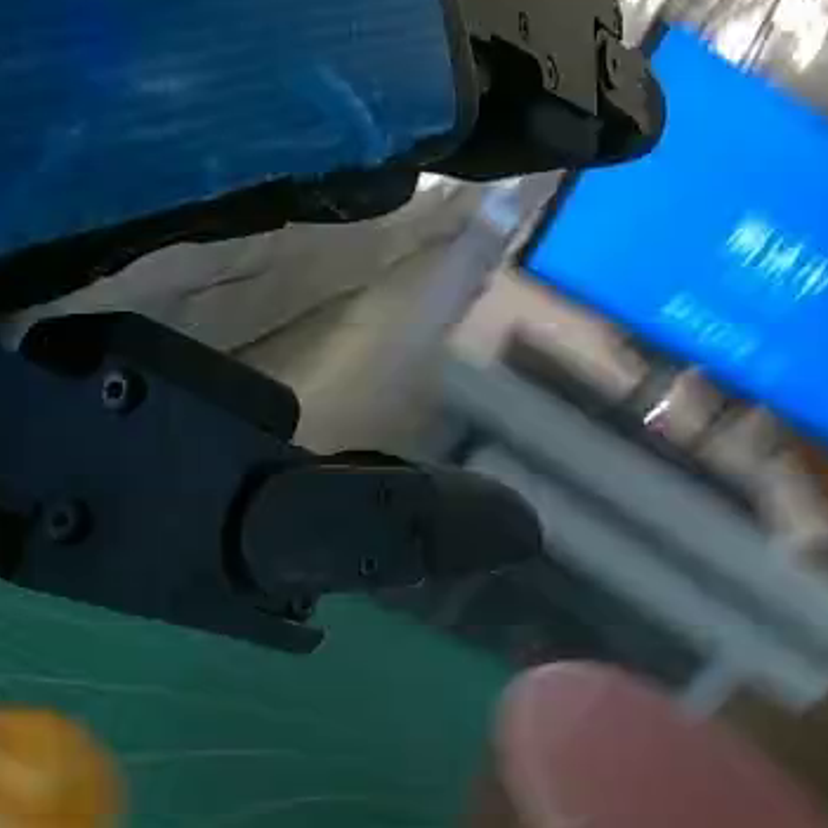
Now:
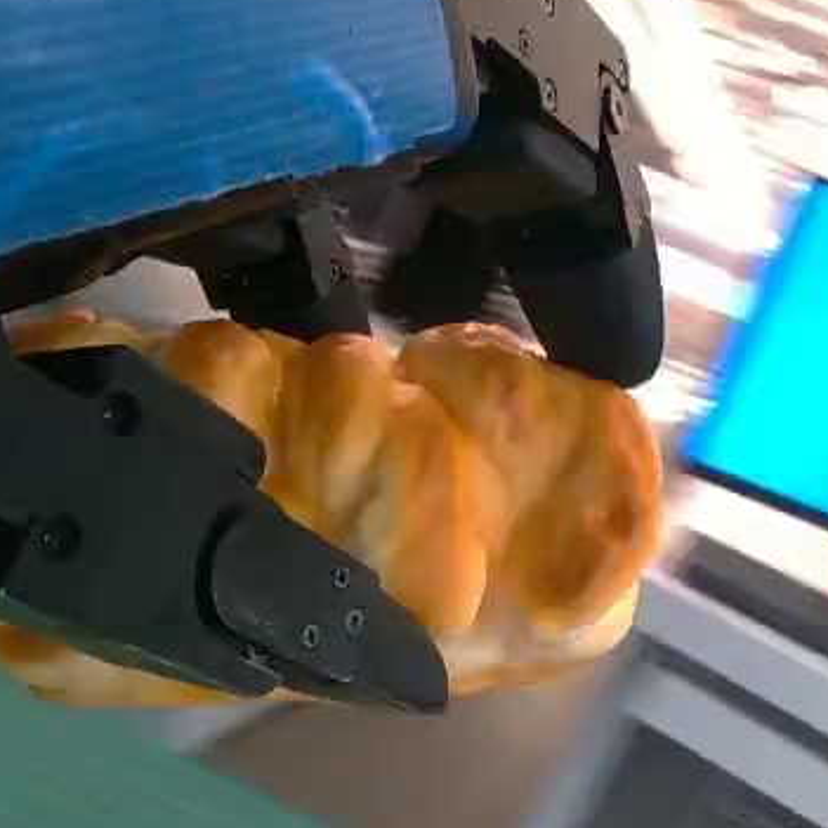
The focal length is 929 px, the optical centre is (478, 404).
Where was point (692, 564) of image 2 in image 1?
[505, 347]
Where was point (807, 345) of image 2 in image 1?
[634, 167]
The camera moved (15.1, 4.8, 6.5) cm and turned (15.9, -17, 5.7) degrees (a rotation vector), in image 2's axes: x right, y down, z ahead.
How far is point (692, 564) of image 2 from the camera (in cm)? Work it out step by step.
In image 1: (505, 347)
Lens distortion: small
Without the rotation = (505, 347) rotated by (-15.9, 17, -5.7) degrees = (804, 596)
Shift in x = 804 − 692 = 112 px
Pixels from centre = 804 − 478 = 326 px
Depth = (focal length × move right − pixels from centre × move ahead) ÷ shift = (929 × 15.1 − 326 × 6.5) ÷ 112 = (14027.9 − 2119) ÷ 112 = 11908.9 ÷ 112 = 106.3 cm
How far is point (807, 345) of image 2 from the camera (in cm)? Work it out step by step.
In image 1: (634, 167)
Lens distortion: small
Without the rotation = (634, 167) rotated by (-15.9, 17, -5.7) degrees = (918, 392)
Shift in x = 918 − 807 = 111 px
Pixels from centre = 918 − 478 = 440 px
Depth = (focal length × move right − pixels from centre × move ahead) ÷ shift = (929 × 15.1 − 440 × 6.5) ÷ 111 = (14027.9 − 2860) ÷ 111 = 11167.9 ÷ 111 = 100.6 cm
